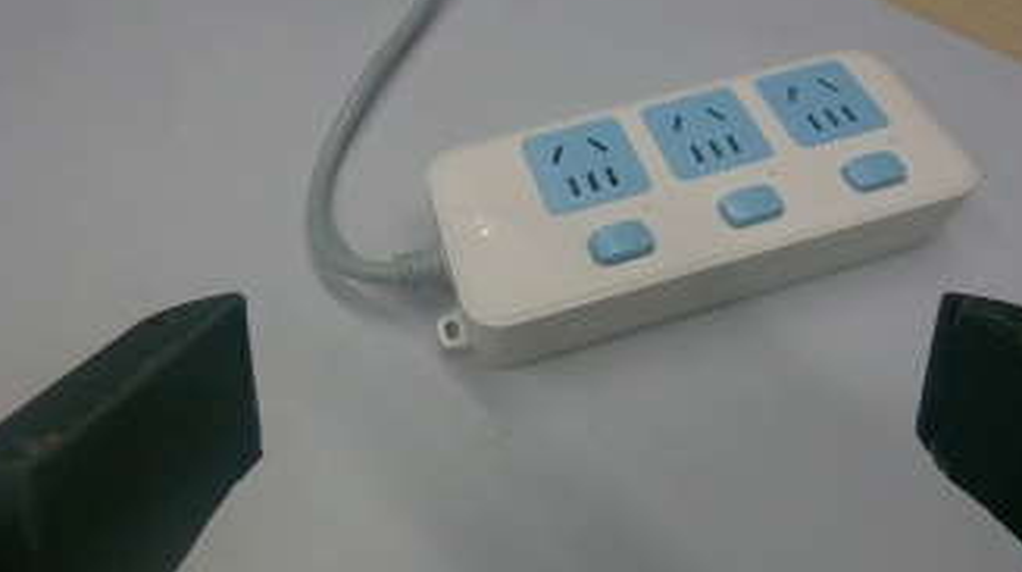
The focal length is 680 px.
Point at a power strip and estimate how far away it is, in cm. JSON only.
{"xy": [642, 210], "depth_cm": 20.9}
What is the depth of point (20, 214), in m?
0.262
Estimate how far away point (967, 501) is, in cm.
18.4
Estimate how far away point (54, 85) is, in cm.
30.3
